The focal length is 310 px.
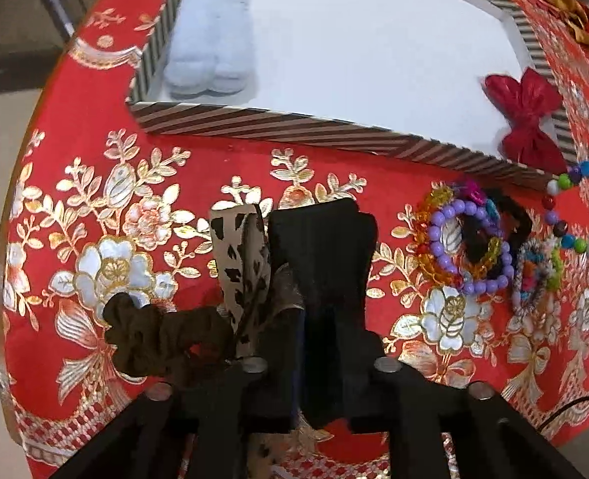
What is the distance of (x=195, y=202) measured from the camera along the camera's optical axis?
0.161 m

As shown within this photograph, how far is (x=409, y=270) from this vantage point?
17.6 centimetres

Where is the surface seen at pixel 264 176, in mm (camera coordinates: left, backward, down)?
(17, -169, -35)

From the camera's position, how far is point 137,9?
0.534ft

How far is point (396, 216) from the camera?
17.9cm

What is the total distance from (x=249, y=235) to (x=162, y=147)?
87 millimetres

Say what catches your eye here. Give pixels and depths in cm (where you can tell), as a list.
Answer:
- purple bead bracelet [465,247]
- dark red bow [527,117]: 18.8 cm
- table [71,187]: 14.7 cm
- dark brown scrunchie [161,340]: 12.3 cm
- black velvet bow [320,251]: 11.6 cm
- striped tray [320,135]: 15.7 cm

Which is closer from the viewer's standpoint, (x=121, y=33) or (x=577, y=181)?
(x=577, y=181)

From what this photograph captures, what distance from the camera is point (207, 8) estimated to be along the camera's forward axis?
0.133 metres

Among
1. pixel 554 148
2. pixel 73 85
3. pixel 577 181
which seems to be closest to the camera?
pixel 577 181

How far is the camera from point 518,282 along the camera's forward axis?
0.176 metres

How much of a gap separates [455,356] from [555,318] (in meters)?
0.129

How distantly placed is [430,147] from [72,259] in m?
0.215

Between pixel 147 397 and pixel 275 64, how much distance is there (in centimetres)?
18.9

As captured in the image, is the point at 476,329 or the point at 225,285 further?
the point at 476,329

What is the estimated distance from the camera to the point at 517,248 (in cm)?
18.3

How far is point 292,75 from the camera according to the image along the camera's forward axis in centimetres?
17.6

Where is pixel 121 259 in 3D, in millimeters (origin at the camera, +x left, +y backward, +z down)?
(96, -151, 11)
